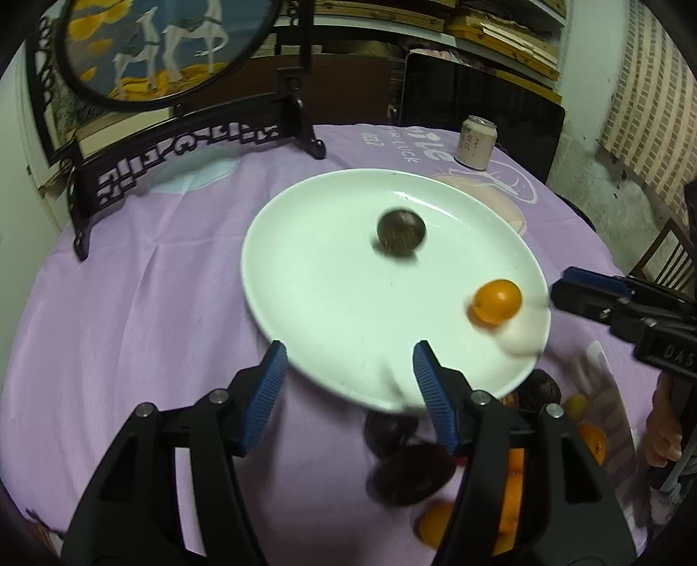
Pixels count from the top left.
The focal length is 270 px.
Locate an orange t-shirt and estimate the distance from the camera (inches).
no orange t-shirt in this image

Where in the image do you see a dark brown round fruit, and how far from the camera (in inches)?
x=401, y=232, 8.5 inches

I'm trying to figure out how much farther back point x=507, y=131 is than point x=488, y=409. Any idea?
34.8 inches

Find the round white ceramic plate. Give the pixel, then the depth in inches.
x=305, y=270, 8.3 inches

For point x=561, y=291 and the small round orange citrus fruit @ x=497, y=301, whose distance to the camera is larger?
the small round orange citrus fruit @ x=497, y=301

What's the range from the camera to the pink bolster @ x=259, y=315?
pink bolster not found

Identify whichever of point x=147, y=184 and point x=477, y=92 lies farther from the camera.
point x=477, y=92

